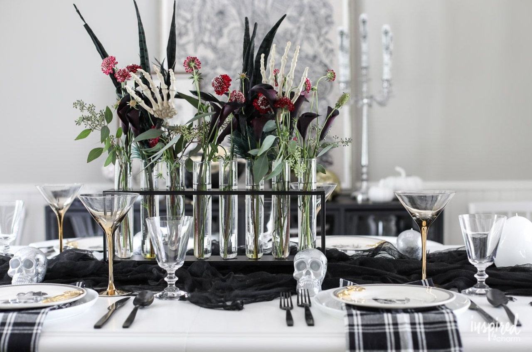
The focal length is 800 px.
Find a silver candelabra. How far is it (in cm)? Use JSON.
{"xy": [370, 98], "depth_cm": 312.0}
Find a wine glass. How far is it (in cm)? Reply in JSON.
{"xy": [109, 222], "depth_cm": 150.4}
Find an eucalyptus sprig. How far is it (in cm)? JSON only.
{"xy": [104, 130], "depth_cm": 165.9}
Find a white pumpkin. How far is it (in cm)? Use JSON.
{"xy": [403, 182], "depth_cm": 298.8}
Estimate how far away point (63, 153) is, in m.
3.354
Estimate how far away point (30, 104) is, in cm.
335.2
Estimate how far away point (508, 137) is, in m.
3.278
